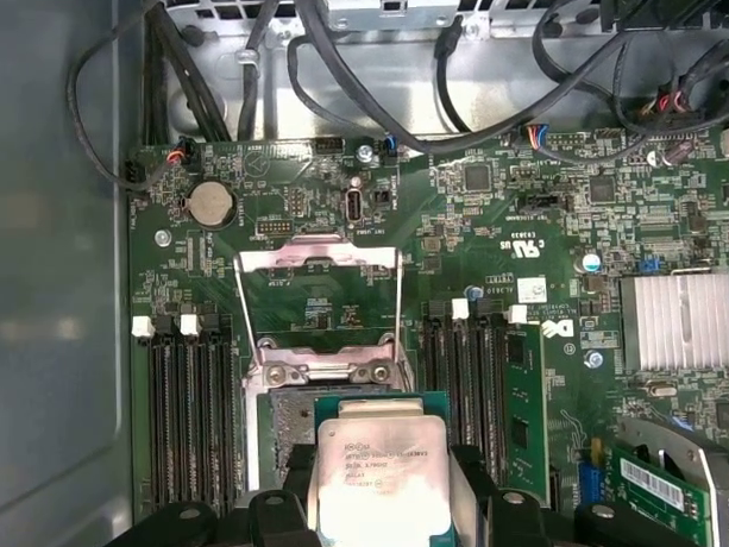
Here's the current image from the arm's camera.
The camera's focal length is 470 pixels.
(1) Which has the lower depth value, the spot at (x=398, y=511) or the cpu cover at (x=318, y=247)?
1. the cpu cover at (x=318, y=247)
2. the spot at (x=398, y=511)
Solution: 2
